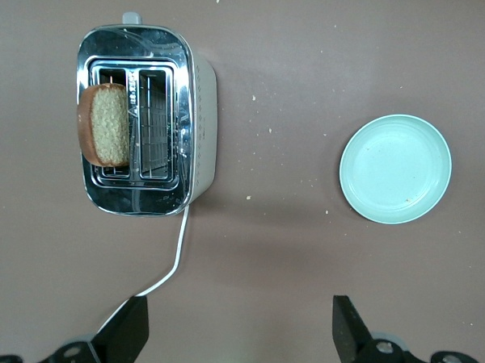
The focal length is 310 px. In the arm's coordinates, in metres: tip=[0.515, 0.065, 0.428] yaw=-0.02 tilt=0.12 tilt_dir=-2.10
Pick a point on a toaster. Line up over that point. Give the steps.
Toaster: at (167, 80)
Going straight down, the gripper lands at: (269, 172)
Gap right in the picture ≈ -0.118 m
Gap up in the picture ≈ 0.148 m
Picture right, in the arm's axes = (cos(yaw), sin(yaw)) = (cos(-0.02), sin(-0.02)) = (1.000, -0.020)
Picture up, in the arm's axes = (-sin(yaw), cos(yaw)) = (0.020, 1.000)
Move = gap right · picture right + gap up · picture up = -0.118 · (1.000, -0.020) + 0.148 · (0.020, 1.000) = (-0.115, 0.150) m
New position = tip + move = (0.515, 0.065) + (-0.115, 0.150) = (0.400, 0.215) m
Length of the move = √((-0.115)² + 0.150²) = 0.189 m
Lined up already (within 0.02 m)? 0.189 ≥ 0.02, so no
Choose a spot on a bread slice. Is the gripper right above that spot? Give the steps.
Bread slice: at (103, 122)
Going straight down, the gripper lands at: (269, 172)
Gap right in the picture ≈ -0.194 m
Gap up in the picture ≈ 0.098 m
Picture right, in the arm's axes = (cos(yaw), sin(yaw)) = (cos(-0.02), sin(-0.02)) = (1.000, -0.020)
Picture up, in the arm's axes = (-sin(yaw), cos(yaw)) = (0.020, 1.000)
Move = gap right · picture right + gap up · picture up = -0.194 · (1.000, -0.020) + 0.098 · (0.020, 1.000) = (-0.192, 0.102) m
New position = tip + move = (0.515, 0.065) + (-0.192, 0.102) = (0.323, 0.167) m
Length of the move = √((-0.192)² + 0.102²) = 0.217 m
Lined up (within 0.02 m)? 0.217 ≥ 0.02, so no
